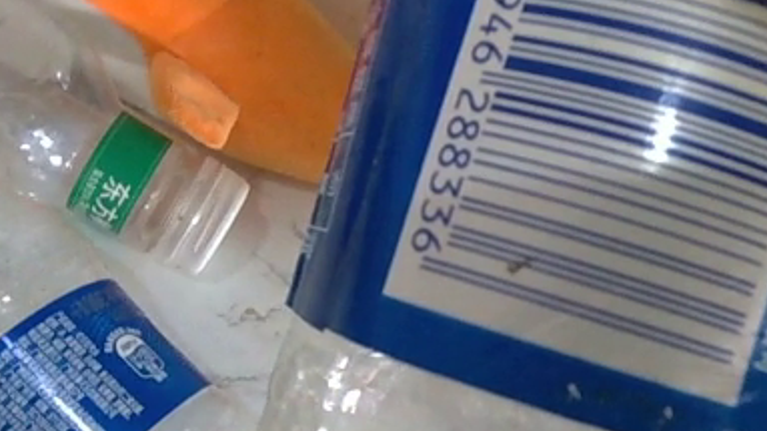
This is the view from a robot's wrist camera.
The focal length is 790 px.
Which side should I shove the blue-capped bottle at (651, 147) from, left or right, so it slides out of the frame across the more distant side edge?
right

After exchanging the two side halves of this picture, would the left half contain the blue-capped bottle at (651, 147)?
yes

